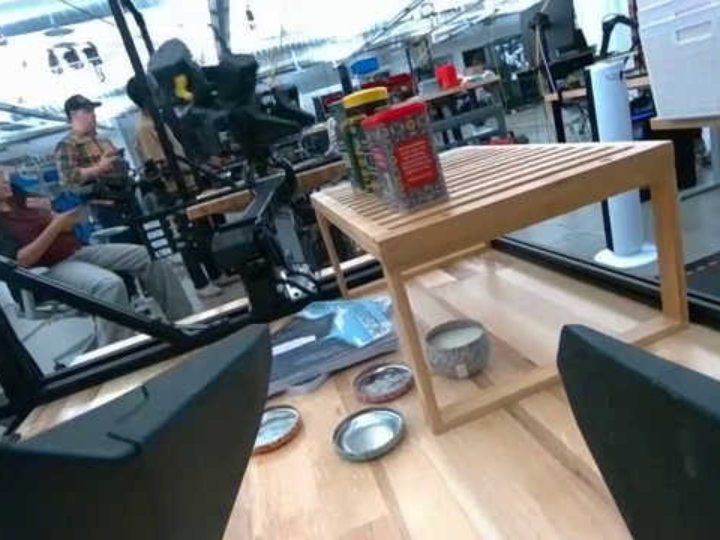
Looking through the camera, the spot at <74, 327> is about 337 centimeters away.
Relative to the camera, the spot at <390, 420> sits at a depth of 41 centimeters.
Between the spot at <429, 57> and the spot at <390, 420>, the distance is 463 centimeters.
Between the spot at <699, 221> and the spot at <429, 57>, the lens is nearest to the spot at <699, 221>.
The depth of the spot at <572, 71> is 364 centimeters.
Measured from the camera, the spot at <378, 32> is 437 centimeters away.
